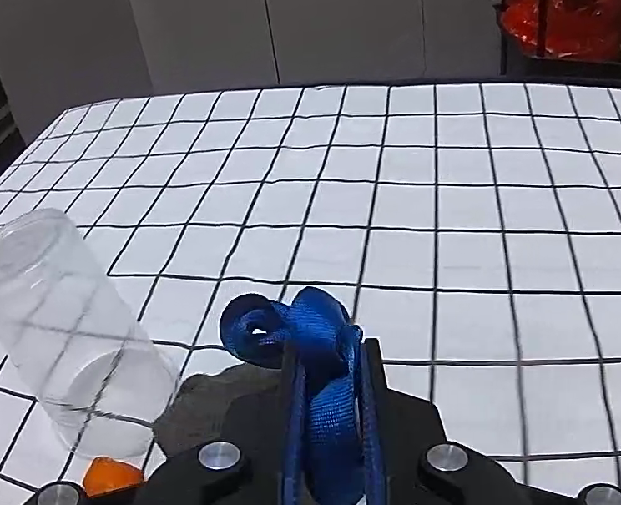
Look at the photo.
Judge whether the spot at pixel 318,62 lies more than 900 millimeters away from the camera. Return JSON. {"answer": true}
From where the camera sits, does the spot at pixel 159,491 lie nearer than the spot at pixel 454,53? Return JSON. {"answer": true}
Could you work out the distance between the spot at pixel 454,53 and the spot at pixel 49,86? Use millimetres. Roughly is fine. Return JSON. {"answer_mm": 878}
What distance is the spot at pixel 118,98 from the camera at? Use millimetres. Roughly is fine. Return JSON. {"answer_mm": 1132}
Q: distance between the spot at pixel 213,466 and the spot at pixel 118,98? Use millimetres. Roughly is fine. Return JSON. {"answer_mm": 1216}
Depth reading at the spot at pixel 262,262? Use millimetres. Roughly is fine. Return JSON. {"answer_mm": 290}
